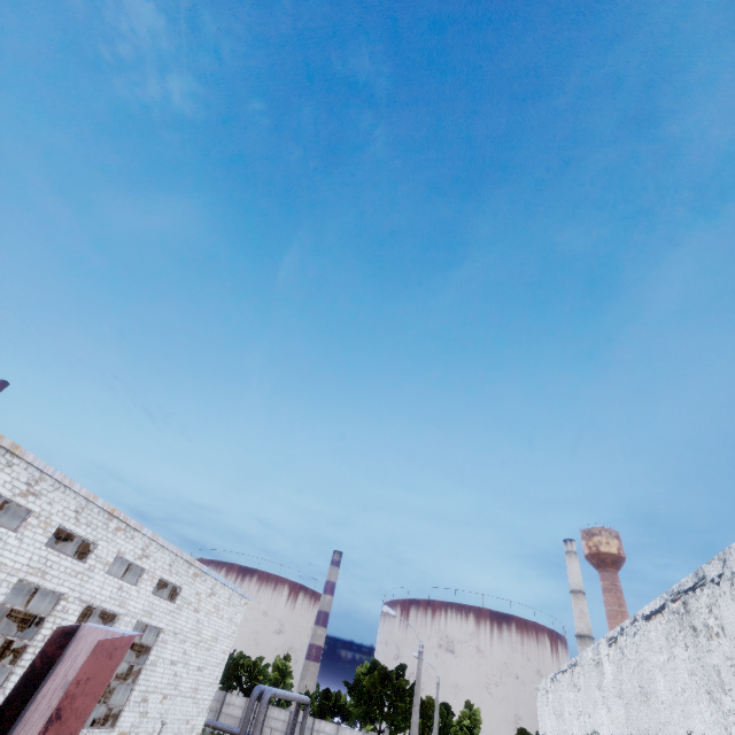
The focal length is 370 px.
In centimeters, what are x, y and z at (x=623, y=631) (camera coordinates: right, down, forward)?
(509, 525, 732)

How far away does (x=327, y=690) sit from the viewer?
44.9 metres

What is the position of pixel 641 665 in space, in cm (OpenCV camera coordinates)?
(486, 529, 652)

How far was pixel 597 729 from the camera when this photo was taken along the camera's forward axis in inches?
341

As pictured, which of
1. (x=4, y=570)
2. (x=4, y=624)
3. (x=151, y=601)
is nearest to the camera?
(x=4, y=570)

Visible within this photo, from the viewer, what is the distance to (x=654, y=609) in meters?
6.11

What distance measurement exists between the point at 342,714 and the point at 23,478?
1811 inches

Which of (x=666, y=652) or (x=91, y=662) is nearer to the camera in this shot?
(x=91, y=662)

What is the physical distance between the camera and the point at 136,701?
23.6 metres

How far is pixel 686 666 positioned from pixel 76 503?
25.2 metres

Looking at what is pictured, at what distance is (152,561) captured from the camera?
24672 mm

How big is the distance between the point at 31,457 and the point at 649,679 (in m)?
23.8

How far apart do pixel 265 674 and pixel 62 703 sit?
63.0 m

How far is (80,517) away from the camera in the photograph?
20.1m

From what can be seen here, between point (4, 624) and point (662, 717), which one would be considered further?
point (4, 624)

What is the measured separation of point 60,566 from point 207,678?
61.7 feet

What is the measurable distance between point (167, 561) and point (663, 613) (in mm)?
29174

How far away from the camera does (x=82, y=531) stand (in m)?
20.2

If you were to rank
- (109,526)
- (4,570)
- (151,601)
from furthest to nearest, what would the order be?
(151,601) > (109,526) > (4,570)

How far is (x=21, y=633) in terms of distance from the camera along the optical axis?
89.0 ft

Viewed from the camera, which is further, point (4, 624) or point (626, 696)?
point (4, 624)

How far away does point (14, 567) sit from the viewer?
17188 mm

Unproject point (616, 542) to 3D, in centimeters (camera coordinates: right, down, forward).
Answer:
(5078, 3577, 7506)
